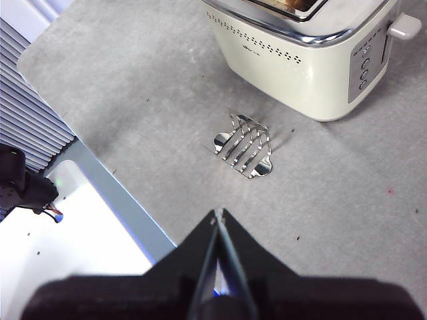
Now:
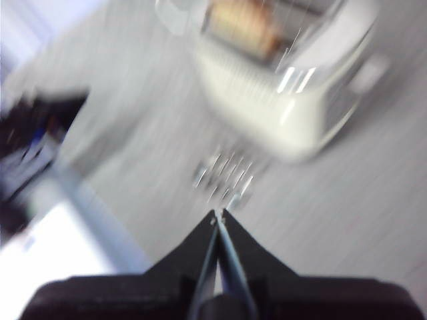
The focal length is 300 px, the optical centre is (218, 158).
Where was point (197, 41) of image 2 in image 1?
out of view
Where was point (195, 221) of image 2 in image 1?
[216, 194]
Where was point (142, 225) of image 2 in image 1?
[163, 199]
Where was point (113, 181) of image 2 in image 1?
[131, 155]
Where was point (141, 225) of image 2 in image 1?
[163, 199]
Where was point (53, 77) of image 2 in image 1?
[64, 49]
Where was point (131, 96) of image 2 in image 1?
[144, 64]
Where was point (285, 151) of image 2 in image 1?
[311, 115]
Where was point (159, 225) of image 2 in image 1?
[181, 199]
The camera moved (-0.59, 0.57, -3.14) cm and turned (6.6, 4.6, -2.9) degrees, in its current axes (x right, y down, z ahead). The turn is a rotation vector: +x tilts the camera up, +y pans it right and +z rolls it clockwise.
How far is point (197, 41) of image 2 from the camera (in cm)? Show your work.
In image 1: out of view, so can't triangulate
Depth by eye ~ 43.6 cm
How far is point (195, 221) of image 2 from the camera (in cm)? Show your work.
In image 1: (216, 194)
Lens distortion: small
With the camera's turn undone = (216, 194) rotated by (-6.6, -4.6, 2.9) degrees = (189, 229)
Disparity in y = 229 - 221 = 8 px, too small to triangulate
Depth by eye ~ 49.1 cm
